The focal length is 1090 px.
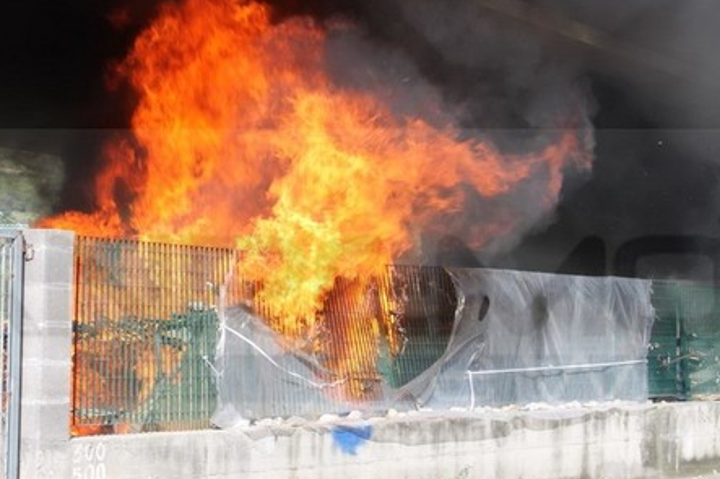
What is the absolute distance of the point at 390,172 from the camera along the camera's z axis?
12.3 metres

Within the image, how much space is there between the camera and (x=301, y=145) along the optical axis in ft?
39.6

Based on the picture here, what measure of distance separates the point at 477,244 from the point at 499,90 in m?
3.35

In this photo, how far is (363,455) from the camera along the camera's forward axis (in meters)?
8.43

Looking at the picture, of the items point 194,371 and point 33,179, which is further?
point 33,179

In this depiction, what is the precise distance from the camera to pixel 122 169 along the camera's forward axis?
672 inches

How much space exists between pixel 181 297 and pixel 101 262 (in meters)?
0.74

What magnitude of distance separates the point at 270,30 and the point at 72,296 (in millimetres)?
6632

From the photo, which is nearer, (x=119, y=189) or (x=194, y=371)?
(x=194, y=371)

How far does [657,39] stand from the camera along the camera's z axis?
1601 cm

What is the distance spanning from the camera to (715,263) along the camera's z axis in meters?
24.1

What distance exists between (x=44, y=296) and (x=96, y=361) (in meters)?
0.67

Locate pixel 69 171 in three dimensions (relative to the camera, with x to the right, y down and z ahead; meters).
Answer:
(-5.41, -1.27, 20.20)

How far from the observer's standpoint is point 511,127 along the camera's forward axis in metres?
15.7

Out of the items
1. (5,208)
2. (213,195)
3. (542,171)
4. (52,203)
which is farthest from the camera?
(5,208)

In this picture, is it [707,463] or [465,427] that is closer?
[465,427]

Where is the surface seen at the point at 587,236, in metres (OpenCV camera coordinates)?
(4.67, -0.07, 22.62)

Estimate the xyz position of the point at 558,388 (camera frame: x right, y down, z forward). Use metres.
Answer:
(1.89, 1.42, 10.52)

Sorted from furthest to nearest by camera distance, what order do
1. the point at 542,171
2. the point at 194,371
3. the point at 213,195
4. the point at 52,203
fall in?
the point at 52,203 > the point at 542,171 > the point at 213,195 > the point at 194,371

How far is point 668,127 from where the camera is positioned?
20.3 m

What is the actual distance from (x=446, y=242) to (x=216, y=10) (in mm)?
5633

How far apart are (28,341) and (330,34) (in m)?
7.41

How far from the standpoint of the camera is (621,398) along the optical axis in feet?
37.0
